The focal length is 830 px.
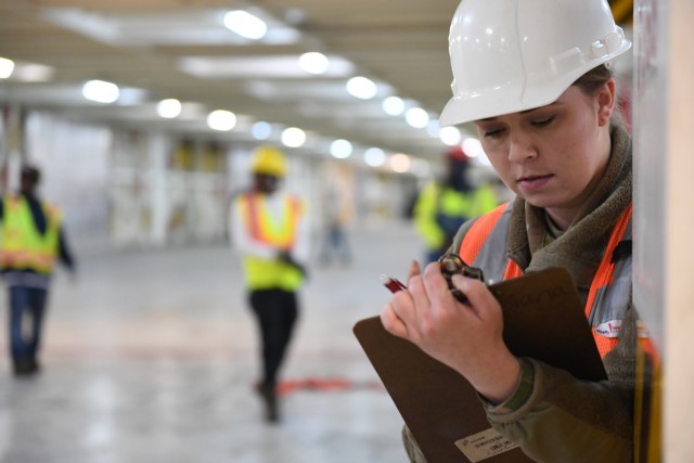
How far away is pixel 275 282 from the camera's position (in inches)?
235

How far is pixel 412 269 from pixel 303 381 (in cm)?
585

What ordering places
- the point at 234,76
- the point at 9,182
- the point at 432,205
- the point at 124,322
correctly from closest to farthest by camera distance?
the point at 432,205 → the point at 124,322 → the point at 234,76 → the point at 9,182

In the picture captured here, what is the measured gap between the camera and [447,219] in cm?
774

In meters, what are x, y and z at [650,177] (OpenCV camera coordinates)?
(0.31, -0.05, 0.84)

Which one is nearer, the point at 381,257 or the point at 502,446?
the point at 502,446

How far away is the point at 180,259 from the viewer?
816 inches

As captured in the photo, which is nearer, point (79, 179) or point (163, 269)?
point (163, 269)

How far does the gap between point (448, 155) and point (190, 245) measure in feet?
67.6

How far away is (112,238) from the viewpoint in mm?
23453

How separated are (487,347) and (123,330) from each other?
28.7 feet

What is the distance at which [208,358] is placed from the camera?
7832mm

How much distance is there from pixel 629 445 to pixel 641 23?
0.53 m

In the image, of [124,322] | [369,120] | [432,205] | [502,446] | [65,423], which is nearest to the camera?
[502,446]

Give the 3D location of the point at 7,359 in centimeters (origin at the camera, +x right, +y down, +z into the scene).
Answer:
(-318, 120, 776)

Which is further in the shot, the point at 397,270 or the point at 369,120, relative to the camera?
the point at 369,120

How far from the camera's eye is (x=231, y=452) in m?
5.00

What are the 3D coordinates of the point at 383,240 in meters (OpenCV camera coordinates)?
(1.35, 0.32, 30.81)

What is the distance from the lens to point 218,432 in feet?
17.8

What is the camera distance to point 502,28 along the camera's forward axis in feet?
4.37

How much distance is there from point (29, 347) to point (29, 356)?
0.25ft

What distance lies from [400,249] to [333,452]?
1916cm

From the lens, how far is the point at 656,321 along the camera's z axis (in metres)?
0.78
